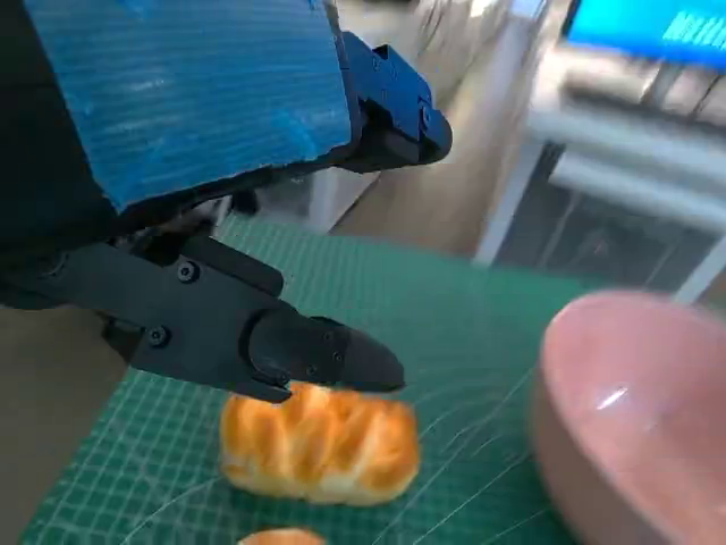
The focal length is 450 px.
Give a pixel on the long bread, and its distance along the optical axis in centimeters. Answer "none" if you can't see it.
(x=319, y=444), 22.6 cm

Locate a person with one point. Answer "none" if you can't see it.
none

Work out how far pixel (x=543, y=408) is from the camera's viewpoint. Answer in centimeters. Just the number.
22.6

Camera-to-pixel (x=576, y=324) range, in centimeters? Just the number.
29.6

